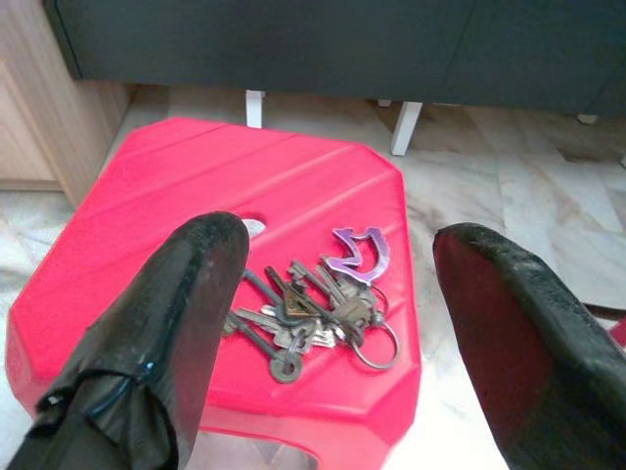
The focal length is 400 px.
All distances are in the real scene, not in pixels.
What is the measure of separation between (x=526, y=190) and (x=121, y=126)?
1125 millimetres

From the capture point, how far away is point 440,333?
76.9 centimetres

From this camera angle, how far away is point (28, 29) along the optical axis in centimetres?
67.9

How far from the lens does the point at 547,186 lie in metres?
1.11

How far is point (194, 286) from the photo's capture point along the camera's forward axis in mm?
66

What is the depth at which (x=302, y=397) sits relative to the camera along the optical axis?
226 mm

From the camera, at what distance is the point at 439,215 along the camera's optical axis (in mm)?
981

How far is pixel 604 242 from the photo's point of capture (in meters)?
0.99

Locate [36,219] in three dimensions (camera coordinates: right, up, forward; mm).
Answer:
(-591, 23, 849)

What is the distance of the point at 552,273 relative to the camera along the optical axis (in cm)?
6.9

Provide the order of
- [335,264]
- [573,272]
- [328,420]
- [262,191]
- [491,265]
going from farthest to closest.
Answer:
[573,272] > [262,191] > [335,264] > [328,420] > [491,265]

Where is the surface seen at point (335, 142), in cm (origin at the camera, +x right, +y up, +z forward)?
(2.3, 8.7, 39.5)

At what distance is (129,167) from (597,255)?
1.05m

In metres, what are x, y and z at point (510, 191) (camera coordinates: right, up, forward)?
(0.540, 0.106, 1.076)

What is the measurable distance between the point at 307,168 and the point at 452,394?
21.24 inches

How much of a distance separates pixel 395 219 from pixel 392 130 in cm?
93.6

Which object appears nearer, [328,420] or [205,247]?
[205,247]

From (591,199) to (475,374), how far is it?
126.0 centimetres

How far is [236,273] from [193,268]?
0.087 feet

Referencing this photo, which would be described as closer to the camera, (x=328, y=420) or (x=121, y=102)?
(x=328, y=420)

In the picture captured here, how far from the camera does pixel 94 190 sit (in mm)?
316

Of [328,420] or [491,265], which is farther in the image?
[328,420]

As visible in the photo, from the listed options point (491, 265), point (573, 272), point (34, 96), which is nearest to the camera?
point (491, 265)
